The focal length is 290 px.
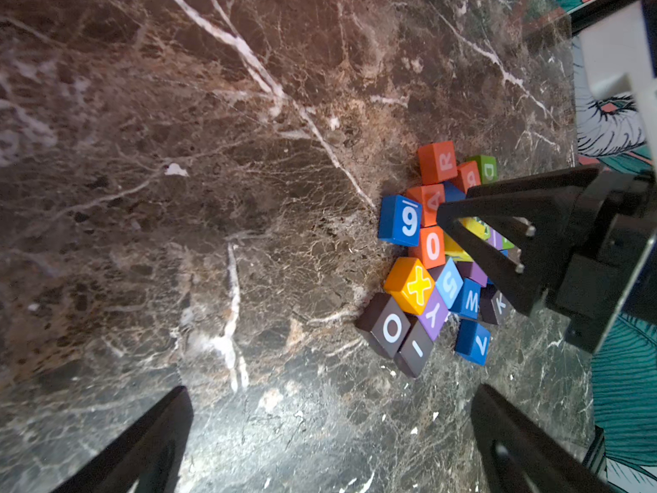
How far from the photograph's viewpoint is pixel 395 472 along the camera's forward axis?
0.723 ft

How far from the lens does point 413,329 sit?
210 millimetres

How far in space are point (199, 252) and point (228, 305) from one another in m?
0.029

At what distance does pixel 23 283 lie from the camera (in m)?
0.104

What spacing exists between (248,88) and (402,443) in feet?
0.836

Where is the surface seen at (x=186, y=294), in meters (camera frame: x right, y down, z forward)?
(-0.067, 0.021, 0.135)

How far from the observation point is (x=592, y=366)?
57.7 centimetres

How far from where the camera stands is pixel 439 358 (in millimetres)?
255

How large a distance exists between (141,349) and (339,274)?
0.111 meters

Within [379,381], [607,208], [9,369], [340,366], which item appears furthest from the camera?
[379,381]

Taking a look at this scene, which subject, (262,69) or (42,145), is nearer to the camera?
(42,145)

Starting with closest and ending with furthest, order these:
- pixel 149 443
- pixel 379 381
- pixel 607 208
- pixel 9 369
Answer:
1. pixel 149 443
2. pixel 9 369
3. pixel 607 208
4. pixel 379 381

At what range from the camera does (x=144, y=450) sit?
7.4cm

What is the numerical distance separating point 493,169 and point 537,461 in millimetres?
272

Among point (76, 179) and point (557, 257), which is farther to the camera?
point (557, 257)

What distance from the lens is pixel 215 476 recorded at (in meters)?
0.144

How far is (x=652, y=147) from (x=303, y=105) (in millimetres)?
167

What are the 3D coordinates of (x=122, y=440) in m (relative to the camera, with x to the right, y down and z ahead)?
(-0.051, 0.045, 0.073)

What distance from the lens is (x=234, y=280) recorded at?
148 millimetres

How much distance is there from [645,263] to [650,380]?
2.026 ft

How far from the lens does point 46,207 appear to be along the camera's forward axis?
0.107m

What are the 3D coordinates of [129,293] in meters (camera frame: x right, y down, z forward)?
(-0.085, 0.019, 0.123)

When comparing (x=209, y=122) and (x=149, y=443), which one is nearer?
(x=149, y=443)
